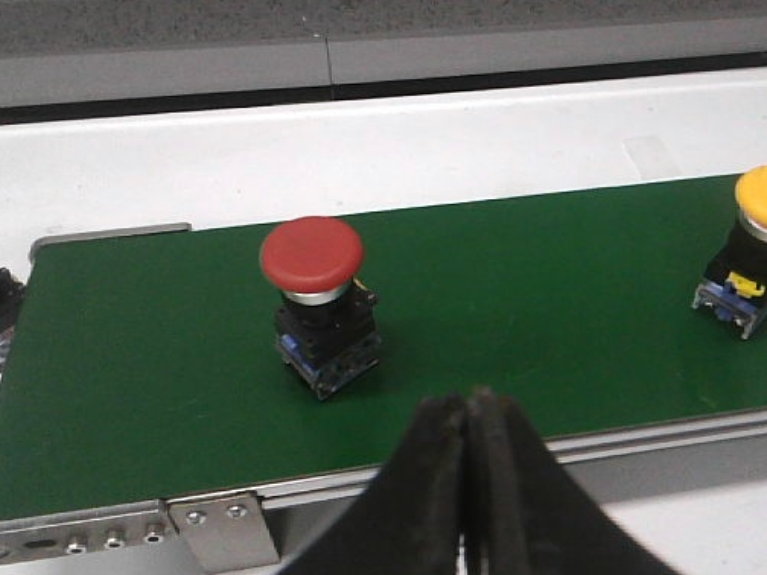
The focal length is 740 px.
1. What's the red button near (309,254)'s width? Tell me briefly.
3.7 cm or so.
2. Distance of the bare green conveyor belt near (148,388) relative to the red button near (309,254)? Tell me briefly.
About 10.5 cm.
3. Check which of the bare green conveyor belt and the red button near (309,254) is farther from the camera. Tell me briefly.
Farther: the bare green conveyor belt
